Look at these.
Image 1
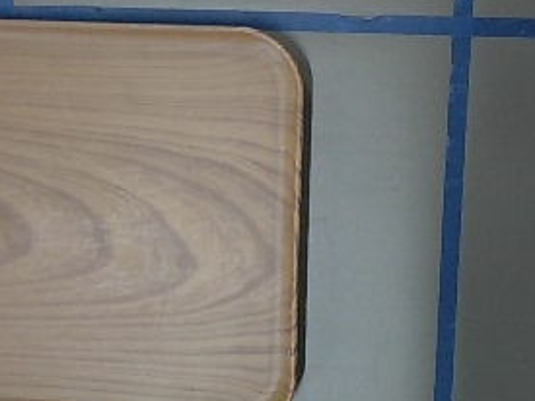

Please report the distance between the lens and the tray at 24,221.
505 mm
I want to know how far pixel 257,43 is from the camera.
469 mm
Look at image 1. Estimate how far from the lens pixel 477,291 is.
480 mm
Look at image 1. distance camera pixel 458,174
470 mm
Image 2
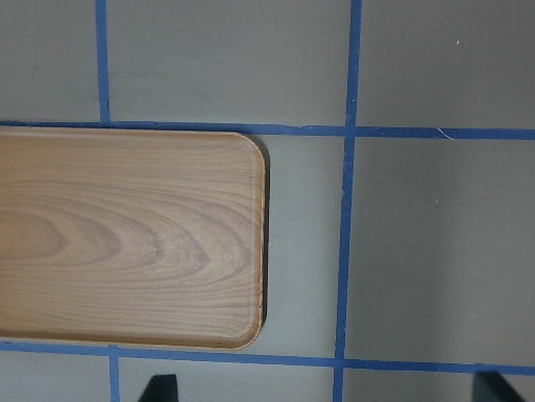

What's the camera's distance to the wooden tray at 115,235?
501 mm
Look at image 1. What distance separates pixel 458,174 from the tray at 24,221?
237 mm
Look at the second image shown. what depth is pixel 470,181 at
460 mm
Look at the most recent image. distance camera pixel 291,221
482 mm
